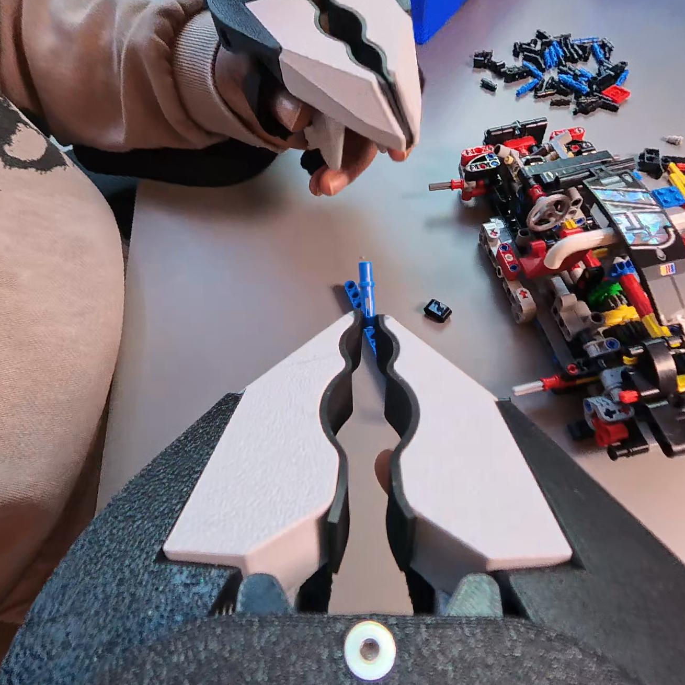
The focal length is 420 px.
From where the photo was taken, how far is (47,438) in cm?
20.9

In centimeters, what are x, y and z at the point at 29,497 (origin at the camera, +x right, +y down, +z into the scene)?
(-13.8, 7.0, 19.8)

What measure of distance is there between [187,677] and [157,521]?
0.03 metres

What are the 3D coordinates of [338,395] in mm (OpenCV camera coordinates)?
(0, 13, 100)

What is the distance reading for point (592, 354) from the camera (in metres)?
0.20

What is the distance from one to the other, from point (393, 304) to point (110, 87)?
0.824 ft

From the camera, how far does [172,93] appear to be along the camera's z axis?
0.29 metres

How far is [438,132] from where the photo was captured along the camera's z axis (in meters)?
0.34

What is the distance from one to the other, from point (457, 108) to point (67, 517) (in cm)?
39.7

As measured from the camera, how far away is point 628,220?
185 millimetres

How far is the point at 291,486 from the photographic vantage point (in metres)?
0.07

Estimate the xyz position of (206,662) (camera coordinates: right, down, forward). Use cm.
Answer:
(-1.5, 3.7, 4.8)

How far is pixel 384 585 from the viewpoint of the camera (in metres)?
0.18

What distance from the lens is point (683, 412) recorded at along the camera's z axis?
160mm

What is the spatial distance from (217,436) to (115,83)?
1.064 ft

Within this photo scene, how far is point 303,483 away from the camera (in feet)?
0.24
